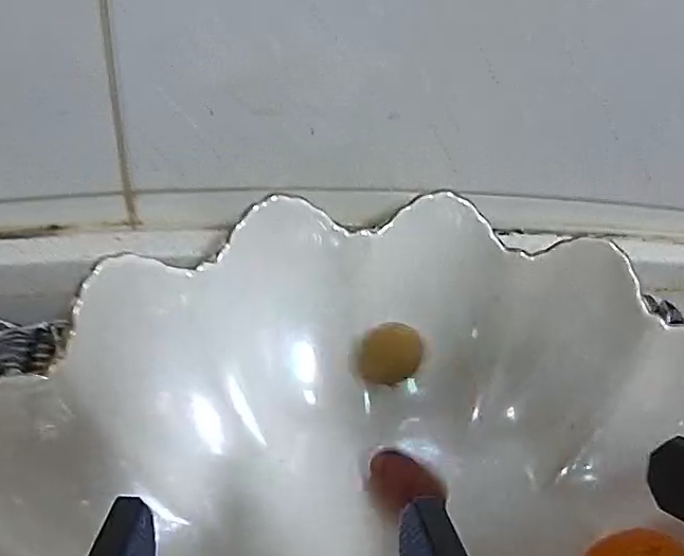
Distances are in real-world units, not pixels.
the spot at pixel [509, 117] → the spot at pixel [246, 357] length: 0.130 m
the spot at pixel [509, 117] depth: 0.234 m
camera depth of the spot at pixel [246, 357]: 0.212 m
